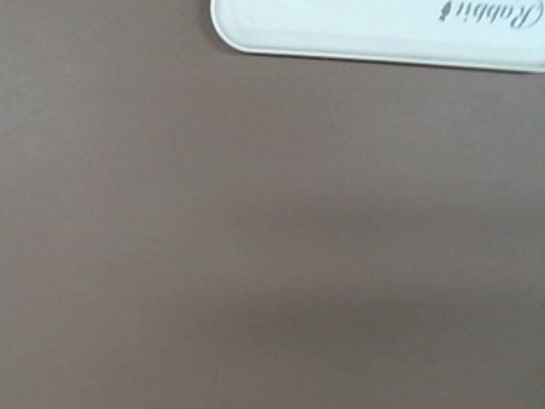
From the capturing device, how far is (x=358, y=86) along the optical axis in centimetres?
60.0

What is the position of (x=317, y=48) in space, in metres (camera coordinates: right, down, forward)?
(0.034, -0.126, 0.585)

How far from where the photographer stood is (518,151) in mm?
628

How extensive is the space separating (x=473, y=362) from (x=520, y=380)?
0.154 ft

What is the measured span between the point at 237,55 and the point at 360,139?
4.88 inches

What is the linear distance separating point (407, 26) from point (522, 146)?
0.142 metres

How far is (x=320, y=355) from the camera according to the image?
2.015 ft

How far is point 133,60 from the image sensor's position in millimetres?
564

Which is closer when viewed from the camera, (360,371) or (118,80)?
(118,80)

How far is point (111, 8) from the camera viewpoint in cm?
55.7

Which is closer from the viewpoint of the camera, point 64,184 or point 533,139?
point 64,184

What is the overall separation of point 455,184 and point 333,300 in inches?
5.59

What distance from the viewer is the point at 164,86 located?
57.1 cm

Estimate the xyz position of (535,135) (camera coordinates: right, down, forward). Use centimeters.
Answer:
(21.9, -5.8, 62.9)

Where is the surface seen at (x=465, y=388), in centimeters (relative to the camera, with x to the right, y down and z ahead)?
(16.8, 16.2, 64.0)

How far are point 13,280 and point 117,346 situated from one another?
4.05 inches

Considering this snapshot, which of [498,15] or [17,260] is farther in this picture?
[498,15]

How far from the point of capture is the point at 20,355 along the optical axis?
0.569 m

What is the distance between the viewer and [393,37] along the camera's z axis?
0.597 meters

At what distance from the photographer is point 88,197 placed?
567mm

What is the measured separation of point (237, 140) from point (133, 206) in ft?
0.332
